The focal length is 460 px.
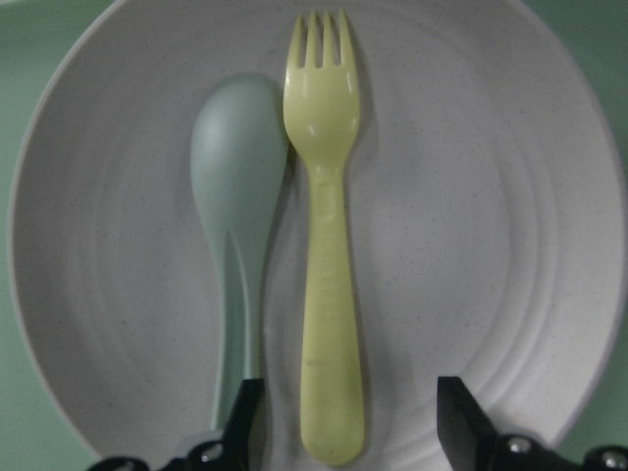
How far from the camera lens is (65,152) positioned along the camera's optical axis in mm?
160

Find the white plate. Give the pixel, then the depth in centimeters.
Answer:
(471, 245), 16.0 centimeters

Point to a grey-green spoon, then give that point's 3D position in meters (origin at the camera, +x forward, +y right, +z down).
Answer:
(237, 225), at (0.158, -0.027, -0.004)

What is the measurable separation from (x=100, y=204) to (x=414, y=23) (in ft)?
0.425

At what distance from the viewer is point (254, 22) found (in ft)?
0.516

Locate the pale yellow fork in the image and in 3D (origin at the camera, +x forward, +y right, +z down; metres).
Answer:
[329, 255], at (0.159, 0.005, 0.006)

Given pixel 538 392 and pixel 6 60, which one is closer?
pixel 538 392

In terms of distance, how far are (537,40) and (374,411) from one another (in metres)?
0.136

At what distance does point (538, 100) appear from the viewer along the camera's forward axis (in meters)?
0.147

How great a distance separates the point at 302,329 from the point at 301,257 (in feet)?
0.086

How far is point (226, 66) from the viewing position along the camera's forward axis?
0.532 ft

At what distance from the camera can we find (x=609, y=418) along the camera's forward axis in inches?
6.21

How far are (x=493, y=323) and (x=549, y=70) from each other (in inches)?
3.32

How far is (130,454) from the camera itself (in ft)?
0.533

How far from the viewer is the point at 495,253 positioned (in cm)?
15.9

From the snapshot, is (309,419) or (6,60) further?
(6,60)

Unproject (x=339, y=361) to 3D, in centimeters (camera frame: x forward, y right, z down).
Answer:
(15.7, 0.8, 4.3)

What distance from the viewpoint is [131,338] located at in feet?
0.565

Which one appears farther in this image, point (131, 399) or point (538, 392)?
point (131, 399)

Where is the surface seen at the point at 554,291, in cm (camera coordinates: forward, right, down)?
(14.8, 7.8, 1.8)
